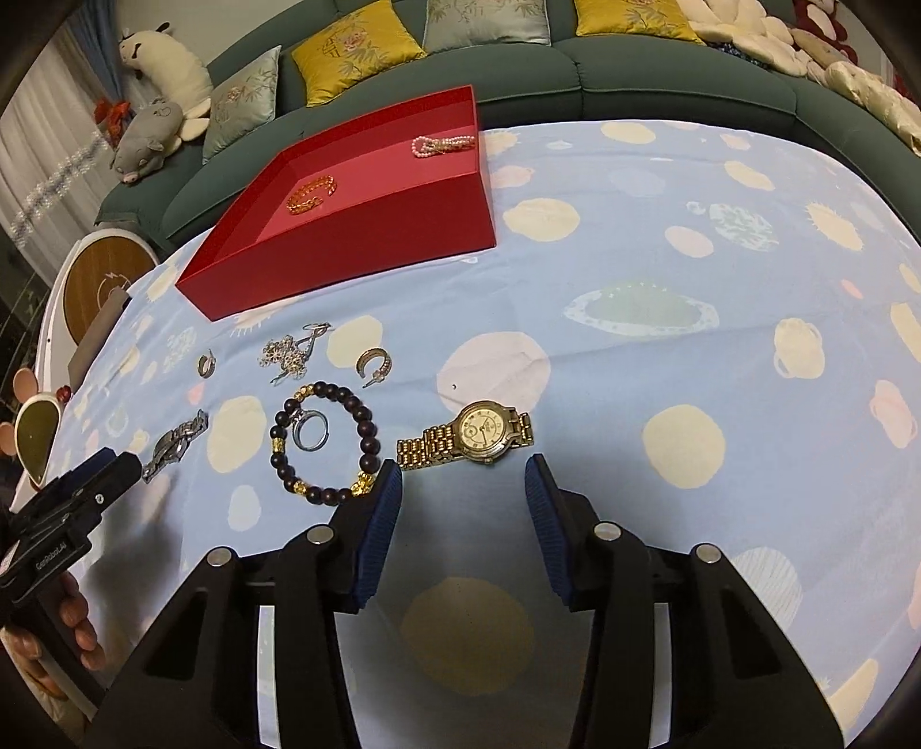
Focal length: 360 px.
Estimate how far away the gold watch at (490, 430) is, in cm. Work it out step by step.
Actual size ≈ 4.2 cm
Edges: (422, 436), (531, 428)
Apparent size = √((531 - 422)² + (436 - 428)²) = 109 px
Distance from the camera = focal length × actual size / apparent size = 360 × 4.2 / 109 = 13.9 cm
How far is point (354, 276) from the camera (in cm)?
21.0
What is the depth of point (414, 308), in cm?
18.4
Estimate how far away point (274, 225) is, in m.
0.306
